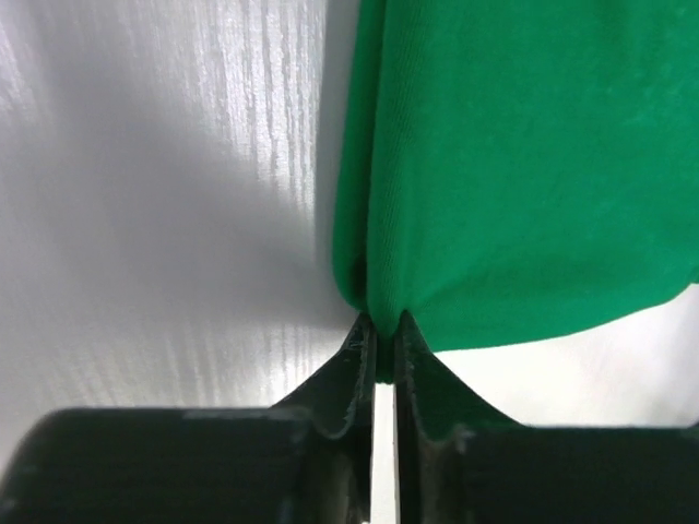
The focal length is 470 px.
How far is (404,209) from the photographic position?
0.431ft

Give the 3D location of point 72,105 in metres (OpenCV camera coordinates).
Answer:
(-0.050, -0.029, 0.090)

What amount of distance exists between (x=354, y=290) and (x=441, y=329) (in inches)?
1.65

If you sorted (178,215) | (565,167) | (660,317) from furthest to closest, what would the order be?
(660,317) → (565,167) → (178,215)

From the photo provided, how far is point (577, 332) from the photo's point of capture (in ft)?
0.705

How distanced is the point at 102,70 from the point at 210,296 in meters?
0.055

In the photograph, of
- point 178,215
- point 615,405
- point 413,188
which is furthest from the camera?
point 615,405

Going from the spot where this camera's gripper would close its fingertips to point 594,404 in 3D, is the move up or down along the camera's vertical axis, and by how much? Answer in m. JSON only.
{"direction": "down", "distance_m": 0.072}

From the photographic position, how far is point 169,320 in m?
0.120

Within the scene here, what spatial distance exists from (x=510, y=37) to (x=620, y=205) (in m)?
0.094

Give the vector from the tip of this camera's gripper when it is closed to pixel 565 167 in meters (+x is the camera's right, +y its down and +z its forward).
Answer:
(0.062, -0.051, 0.005)

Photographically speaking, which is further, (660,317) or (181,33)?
(660,317)

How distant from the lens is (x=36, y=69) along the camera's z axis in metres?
0.085

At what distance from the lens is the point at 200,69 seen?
0.096 metres

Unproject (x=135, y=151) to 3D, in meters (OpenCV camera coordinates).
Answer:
(-0.043, -0.022, 0.098)

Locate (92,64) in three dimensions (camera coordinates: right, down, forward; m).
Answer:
(-0.046, -0.035, 0.088)

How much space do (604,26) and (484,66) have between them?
0.143 feet

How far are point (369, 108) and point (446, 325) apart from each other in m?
0.083

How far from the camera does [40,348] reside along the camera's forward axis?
0.110 metres

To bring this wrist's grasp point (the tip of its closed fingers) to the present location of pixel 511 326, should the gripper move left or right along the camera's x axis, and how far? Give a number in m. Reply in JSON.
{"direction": "right", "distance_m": 0.054}

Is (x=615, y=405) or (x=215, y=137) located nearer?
(x=215, y=137)

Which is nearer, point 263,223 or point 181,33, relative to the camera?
point 181,33

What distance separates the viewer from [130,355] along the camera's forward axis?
0.120 meters

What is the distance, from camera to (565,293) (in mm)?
190

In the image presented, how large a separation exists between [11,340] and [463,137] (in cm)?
11.9

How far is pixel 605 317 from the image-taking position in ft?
0.724

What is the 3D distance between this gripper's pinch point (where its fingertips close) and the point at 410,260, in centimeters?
2.2
